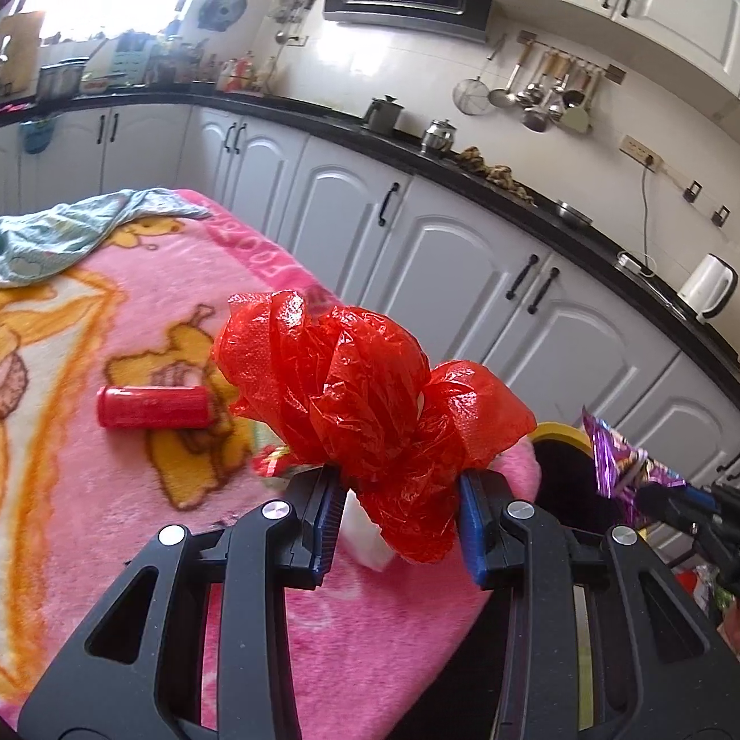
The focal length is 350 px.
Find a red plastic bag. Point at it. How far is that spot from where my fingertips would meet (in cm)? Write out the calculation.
Where the fingertips would meet: pixel (393, 453), depth ≈ 13.1 cm
Red plastic bag: pixel (344, 386), depth ≈ 8.4 cm
Ahead = object depth − fingertip depth = 8.4 − 13.1 = -4.7 cm
Right of the fingertips ≈ -1.2 cm
Down from the fingertips ≈ -2.9 cm
Total distance = √(ahead² + right² + down²) = √((-4.7)² + (-1.2)² + (-2.9)²) = 5.7 cm
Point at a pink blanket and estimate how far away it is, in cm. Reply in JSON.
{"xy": [136, 301], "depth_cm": 29.8}
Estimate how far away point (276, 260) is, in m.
0.455
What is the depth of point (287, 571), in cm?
6.4
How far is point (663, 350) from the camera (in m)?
0.638
